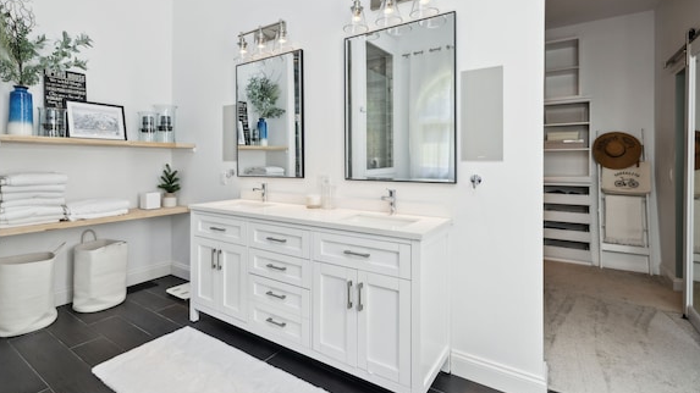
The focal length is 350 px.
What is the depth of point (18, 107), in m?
2.439
